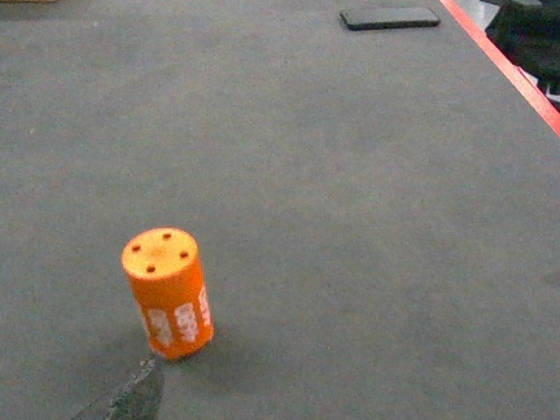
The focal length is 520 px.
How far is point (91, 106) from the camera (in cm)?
65.2
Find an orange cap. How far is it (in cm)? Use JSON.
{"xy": [161, 258], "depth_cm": 30.7}
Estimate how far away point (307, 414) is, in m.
0.32
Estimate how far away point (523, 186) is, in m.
0.53
